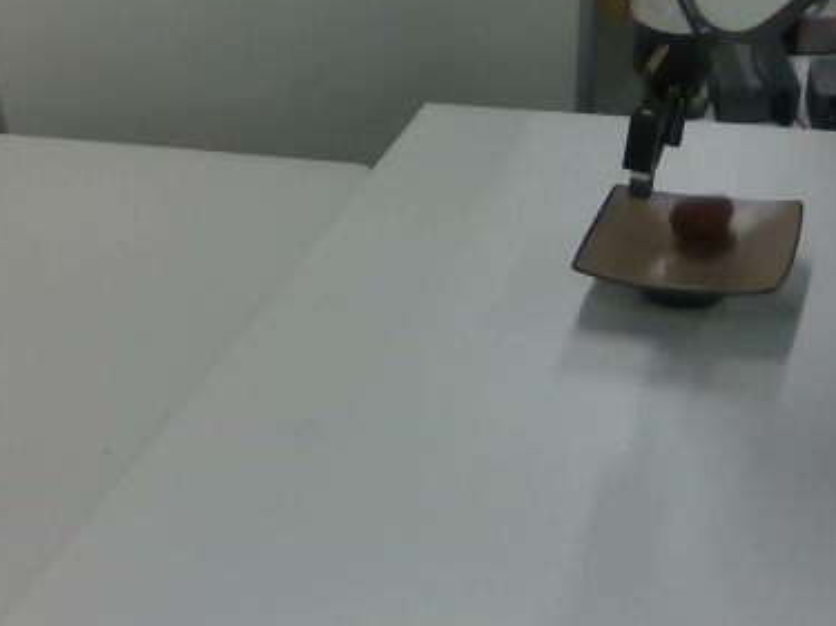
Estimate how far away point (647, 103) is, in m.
1.243
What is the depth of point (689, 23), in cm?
117.0
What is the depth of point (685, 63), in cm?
120.7
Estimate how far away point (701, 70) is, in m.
1.218
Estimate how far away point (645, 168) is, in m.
1.257
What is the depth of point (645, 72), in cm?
122.9
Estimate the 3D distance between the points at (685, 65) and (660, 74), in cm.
2.3
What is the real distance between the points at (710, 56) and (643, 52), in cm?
5.9
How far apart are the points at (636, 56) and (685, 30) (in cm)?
6.5
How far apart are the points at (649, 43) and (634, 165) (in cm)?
11.1
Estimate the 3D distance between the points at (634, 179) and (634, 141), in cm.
5.6
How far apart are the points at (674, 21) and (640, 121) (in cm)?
9.3
